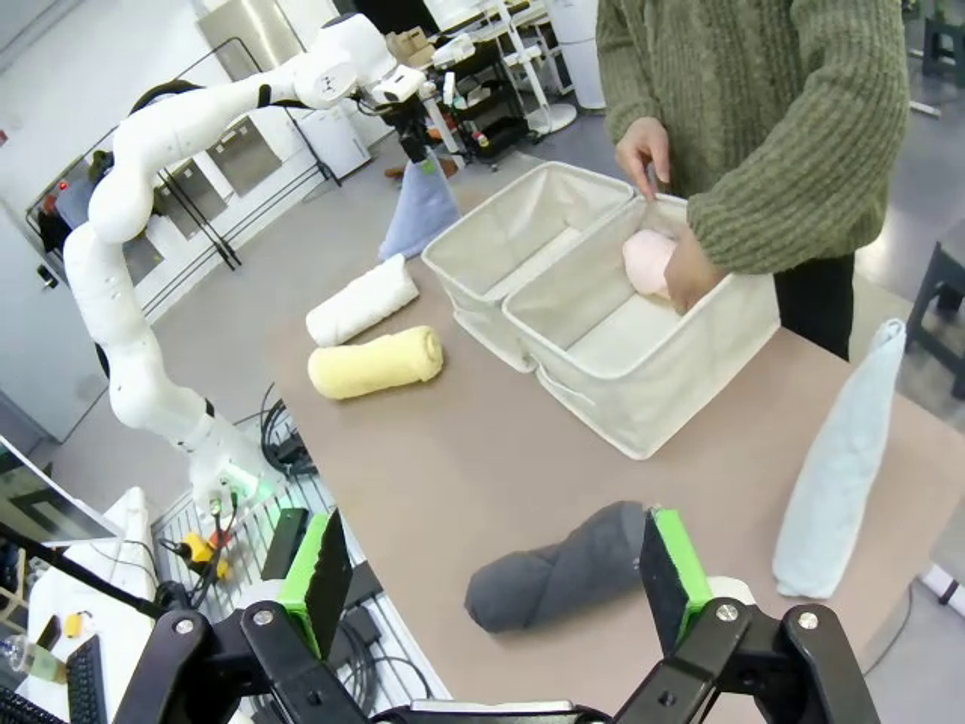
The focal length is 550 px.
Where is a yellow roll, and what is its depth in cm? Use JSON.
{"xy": [350, 370], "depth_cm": 83.6}
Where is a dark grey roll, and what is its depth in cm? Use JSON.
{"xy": [528, 589], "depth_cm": 49.2}
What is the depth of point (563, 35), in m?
2.81
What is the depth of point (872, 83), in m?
0.36
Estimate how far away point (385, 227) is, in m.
3.24
